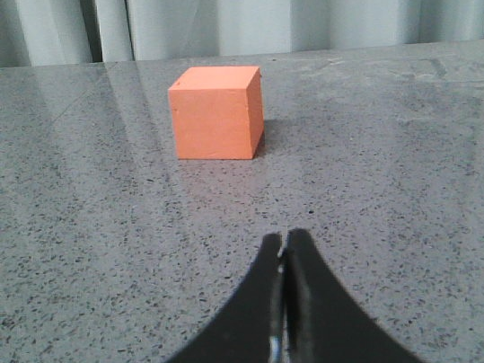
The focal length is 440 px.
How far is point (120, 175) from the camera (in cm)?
33.6
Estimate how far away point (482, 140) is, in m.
0.362
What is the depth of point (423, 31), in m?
0.681
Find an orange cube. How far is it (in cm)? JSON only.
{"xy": [216, 105], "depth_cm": 33.2}
